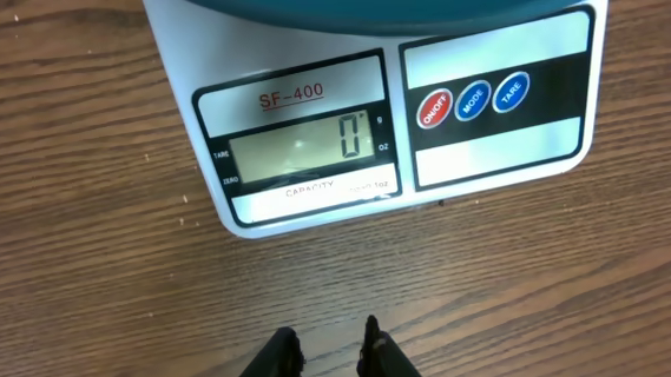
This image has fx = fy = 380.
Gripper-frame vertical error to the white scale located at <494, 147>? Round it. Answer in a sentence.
Shift 0.03 meters up.
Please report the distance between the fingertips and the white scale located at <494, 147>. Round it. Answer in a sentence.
That's about 0.10 meters.
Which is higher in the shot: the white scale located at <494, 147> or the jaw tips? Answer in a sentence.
In the shot, the white scale located at <494, 147> appears higher than the jaw tips.
